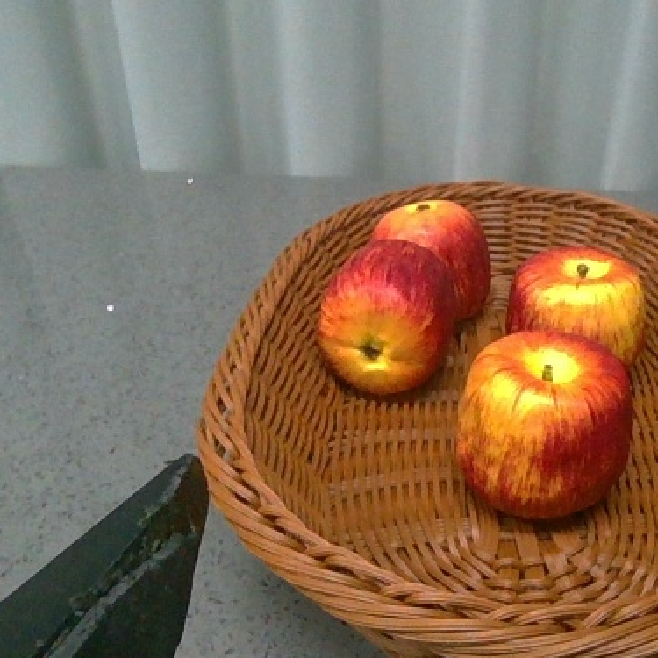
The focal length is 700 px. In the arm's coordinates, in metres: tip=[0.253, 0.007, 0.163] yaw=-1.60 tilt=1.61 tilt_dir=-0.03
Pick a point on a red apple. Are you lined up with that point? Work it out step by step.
Red apple: pixel (439, 225)
Spot straight below the gripper: below the picture
Gap right in the picture ≈ 0.000 m
Gap up in the picture ≈ 0.278 m
Picture right, in the arm's axes = (cos(yaw), sin(yaw)) = (cos(-1.60), sin(-1.60)) = (-0.029, -1.000)
Picture up, in the arm's axes = (-sin(yaw), cos(yaw)) = (1.000, -0.029)
Move = gap right × picture right + gap up × picture up = 0.000 × (-0.029, -1.000) + 0.278 × (1.000, -0.029) = (0.278, -0.008) m
Target = tip + move = (0.253, 0.007) + (0.278, -0.008) = (0.531, -0.001) m
Length of the move = √(0.278² + (-0.008)²) = 0.278 m
Lined up (within 0.02 m)? 0.278 ≥ 0.02, so no
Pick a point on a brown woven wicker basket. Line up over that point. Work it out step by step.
Brown woven wicker basket: pixel (339, 485)
Spot straight below the gripper: below the picture
Gap right in the picture ≈ -0.042 m
Gap up in the picture ≈ 0.149 m
Picture right, in the arm's axes = (cos(yaw), sin(yaw)) = (cos(-1.60), sin(-1.60)) = (-0.029, -1.000)
Picture up, in the arm's axes = (-sin(yaw), cos(yaw)) = (1.000, -0.029)
Move = gap right × picture right + gap up × picture up = -0.042 × (-0.029, -1.000) + 0.149 × (1.000, -0.029) = (0.150, 0.038) m
Target = tip + move = (0.253, 0.007) + (0.150, 0.038) = (0.403, 0.045) m
Length of the move = √(0.150² + 0.038²) = 0.155 m
Lined up before moving (within 0.02 m)? 0.155 ≥ 0.02, so no
